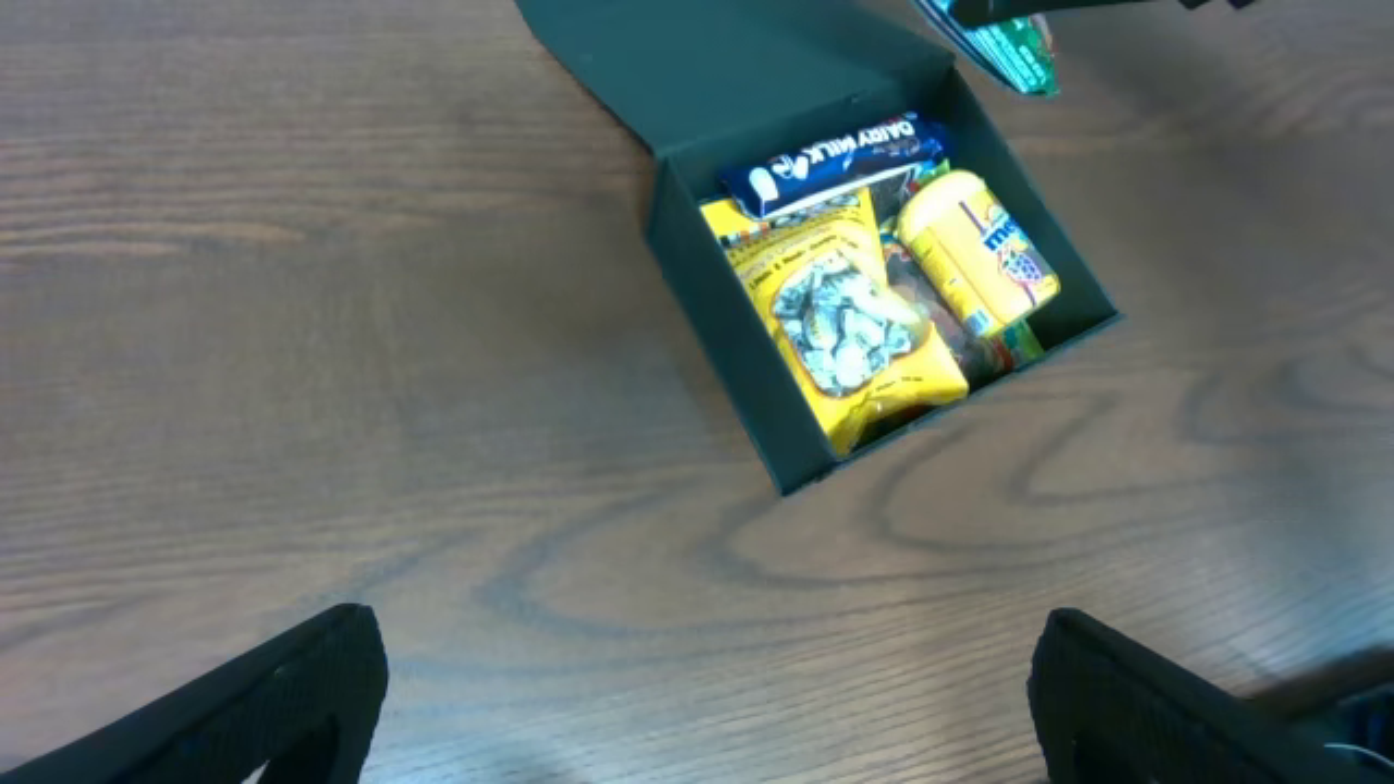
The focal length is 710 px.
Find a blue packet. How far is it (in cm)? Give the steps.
Location: (839, 164)
Endpoints: (829, 139), (845, 191)
Apparent size = √((845 − 829)² + (191 − 139)²) = 54 px
Real size ≈ 3.2 cm
Depth = focal length × real size ÷ apparent size = 710 × 3.2 ÷ 54 = 42.1 cm
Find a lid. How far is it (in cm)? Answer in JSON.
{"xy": [700, 66], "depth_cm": 47.3}
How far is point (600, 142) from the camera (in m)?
0.446
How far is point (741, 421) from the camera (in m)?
0.408
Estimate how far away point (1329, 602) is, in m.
0.446
